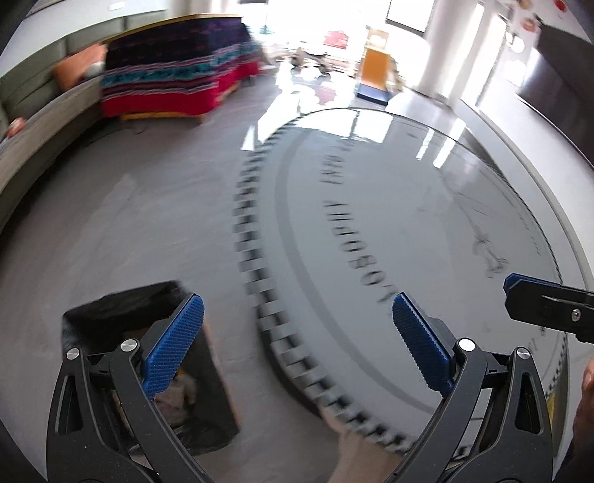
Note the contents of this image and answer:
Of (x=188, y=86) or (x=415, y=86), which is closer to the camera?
(x=188, y=86)

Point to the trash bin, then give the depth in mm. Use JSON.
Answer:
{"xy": [211, 398], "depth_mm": 288}

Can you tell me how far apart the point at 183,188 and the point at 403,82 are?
11.776 feet

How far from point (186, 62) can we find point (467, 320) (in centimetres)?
143.6

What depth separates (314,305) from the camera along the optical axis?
0.22 metres

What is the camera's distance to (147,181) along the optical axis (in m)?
0.88

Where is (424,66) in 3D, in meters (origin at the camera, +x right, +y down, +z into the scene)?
(1.869, -2.556, 2.322)

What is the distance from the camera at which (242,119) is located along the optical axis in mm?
1277

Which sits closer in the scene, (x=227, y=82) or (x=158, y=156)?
(x=158, y=156)

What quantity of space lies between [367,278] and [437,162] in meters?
0.38

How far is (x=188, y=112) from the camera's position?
1094 millimetres

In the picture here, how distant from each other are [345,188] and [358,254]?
11.3cm

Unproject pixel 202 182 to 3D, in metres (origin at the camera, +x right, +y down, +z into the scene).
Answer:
(-0.396, -0.245, 0.907)

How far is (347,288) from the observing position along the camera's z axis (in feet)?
0.76

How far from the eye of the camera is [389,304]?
0.742ft

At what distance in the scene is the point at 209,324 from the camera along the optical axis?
58.4cm

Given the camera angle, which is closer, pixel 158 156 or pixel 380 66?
pixel 158 156

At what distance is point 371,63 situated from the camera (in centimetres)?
199.9
